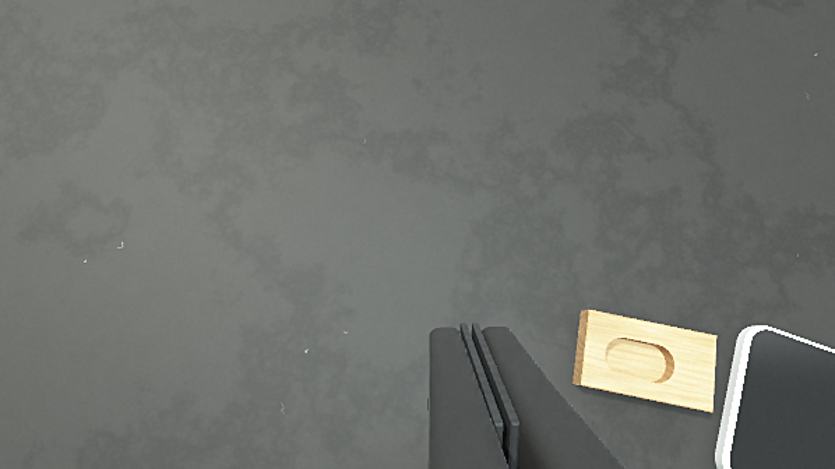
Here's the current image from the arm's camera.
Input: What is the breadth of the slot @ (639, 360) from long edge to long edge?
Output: 1.7 cm
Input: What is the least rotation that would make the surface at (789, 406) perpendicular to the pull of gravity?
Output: 0°
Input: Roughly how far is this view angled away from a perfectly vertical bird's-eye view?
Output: 14°
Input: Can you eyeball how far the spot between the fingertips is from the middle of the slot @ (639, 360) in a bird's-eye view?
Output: 10.5 cm
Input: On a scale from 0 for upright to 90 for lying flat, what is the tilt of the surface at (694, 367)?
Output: 90°
